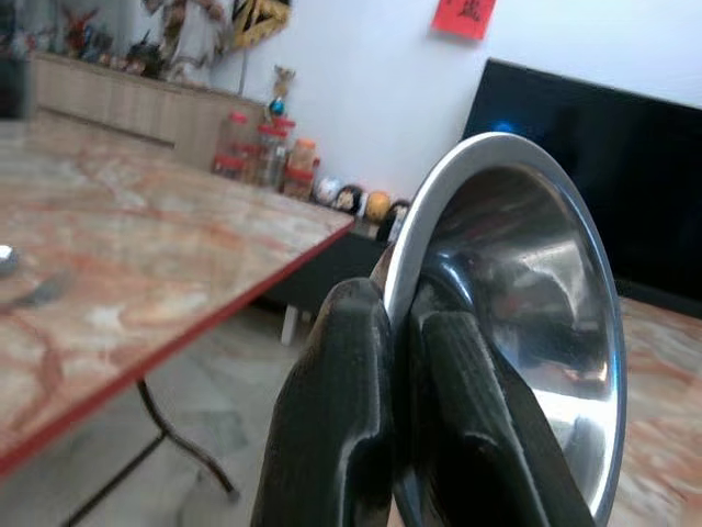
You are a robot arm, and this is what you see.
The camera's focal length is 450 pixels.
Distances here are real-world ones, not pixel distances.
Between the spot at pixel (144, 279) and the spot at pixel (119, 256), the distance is 6.5 centimeters.
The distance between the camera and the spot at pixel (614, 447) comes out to 15.7 centimeters.
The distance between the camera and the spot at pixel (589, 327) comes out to 16.9 centimeters.
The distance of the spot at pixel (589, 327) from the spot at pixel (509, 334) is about 3.0 centimeters.
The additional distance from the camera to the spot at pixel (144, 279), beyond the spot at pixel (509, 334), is 29.1 centimeters.
